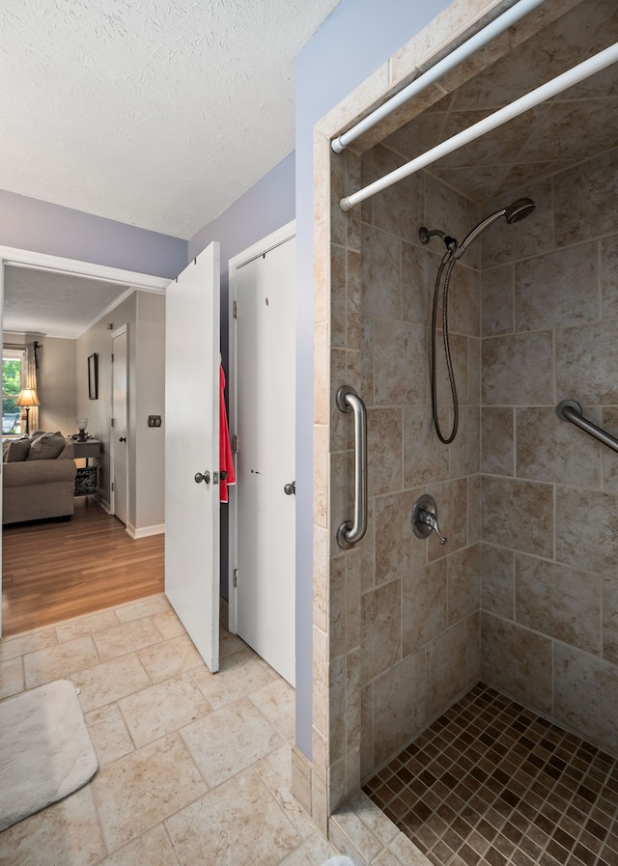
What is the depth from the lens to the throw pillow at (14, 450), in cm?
437.9
